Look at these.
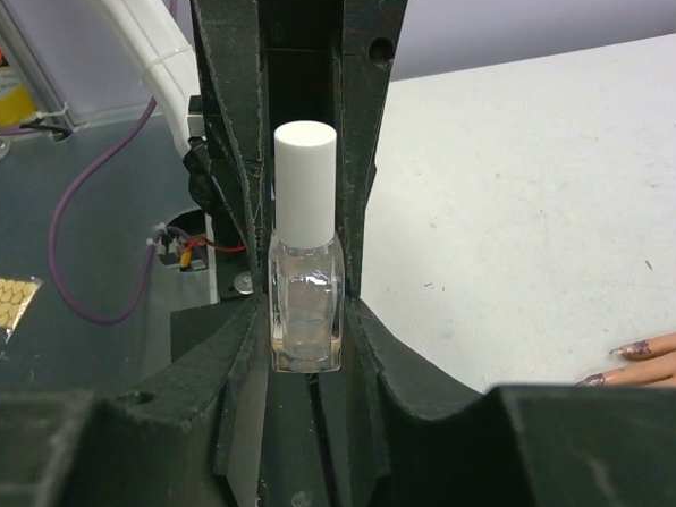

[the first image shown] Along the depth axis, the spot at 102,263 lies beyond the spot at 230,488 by 49.5 cm.
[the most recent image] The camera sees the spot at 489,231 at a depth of 57.7 cm.
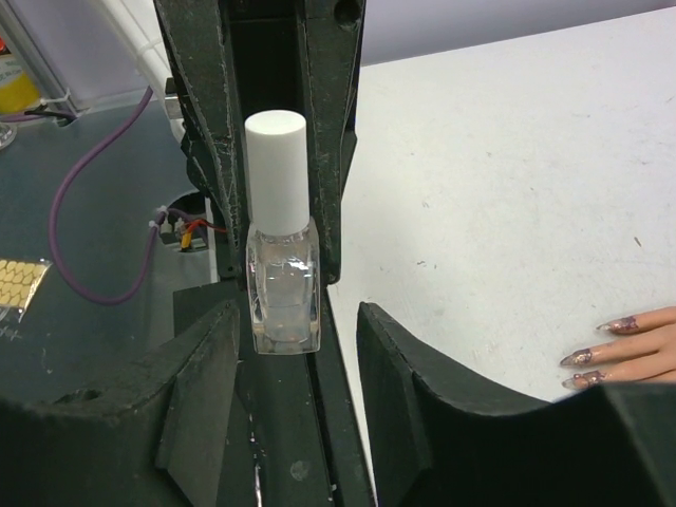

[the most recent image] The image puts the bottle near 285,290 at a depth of 12.8 cm.
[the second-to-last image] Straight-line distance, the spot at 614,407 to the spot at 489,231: 56.6 cm.
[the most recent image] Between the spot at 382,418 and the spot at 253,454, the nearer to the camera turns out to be the spot at 382,418.
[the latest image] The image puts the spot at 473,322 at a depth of 47.8 cm.
